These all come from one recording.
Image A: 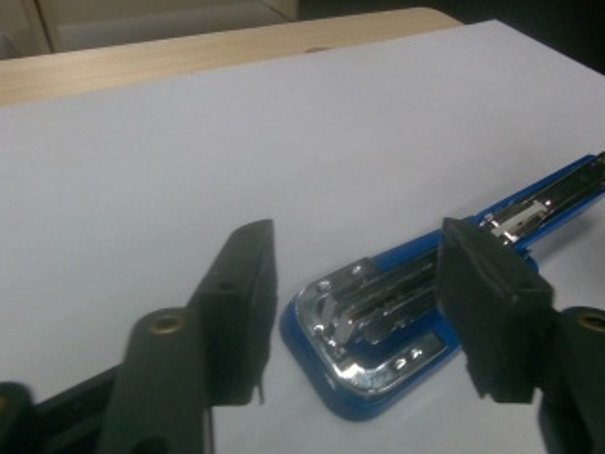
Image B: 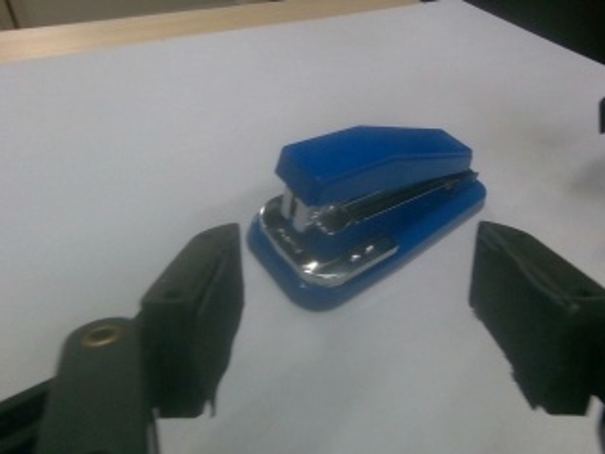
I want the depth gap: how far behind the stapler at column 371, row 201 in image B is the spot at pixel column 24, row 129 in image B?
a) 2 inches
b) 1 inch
a) 2 inches

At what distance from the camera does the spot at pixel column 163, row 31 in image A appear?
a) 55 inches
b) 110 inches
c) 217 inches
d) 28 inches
a) 55 inches

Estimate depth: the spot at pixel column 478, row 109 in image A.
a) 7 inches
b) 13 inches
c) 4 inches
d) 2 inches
b) 13 inches

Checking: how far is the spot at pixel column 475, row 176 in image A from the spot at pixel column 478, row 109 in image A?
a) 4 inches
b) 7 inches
a) 4 inches

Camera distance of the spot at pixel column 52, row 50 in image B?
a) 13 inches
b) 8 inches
a) 13 inches

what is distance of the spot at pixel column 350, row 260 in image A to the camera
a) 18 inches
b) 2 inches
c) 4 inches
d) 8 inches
d) 8 inches

